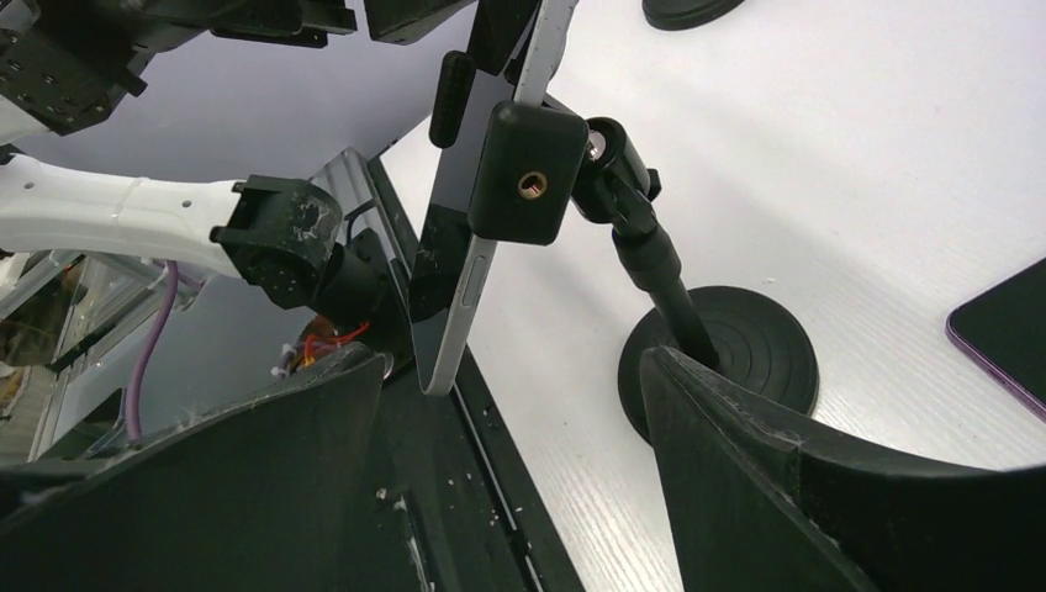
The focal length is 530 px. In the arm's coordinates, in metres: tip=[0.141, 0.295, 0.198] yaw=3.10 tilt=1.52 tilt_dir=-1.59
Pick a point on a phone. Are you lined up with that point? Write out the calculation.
Phone: at (997, 326)
Going straight down, the gripper lands at: (688, 516)
Gap right in the image ≈ 0.165 m
Gap up in the image ≈ 0.067 m
Image right, in the arm's axes = (cos(yaw), sin(yaw)) = (cos(3.10), sin(3.10)) = (-0.999, 0.042)
Image up, in the arm's axes = (-sin(yaw), cos(yaw)) = (-0.042, -0.999)
Move = gap right * image right + gap up * image up = 0.165 * (-0.999, 0.042) + 0.067 * (-0.042, -0.999) = (-0.168, -0.060) m
Goal = tip + move = (0.141, 0.295) + (-0.168, -0.060) = (-0.027, 0.235) m
Length of the move = sqrt((-0.168)^2 + (-0.060)^2) = 0.178 m
Lined up (within 0.02 m)? 0.178 >= 0.02, so no
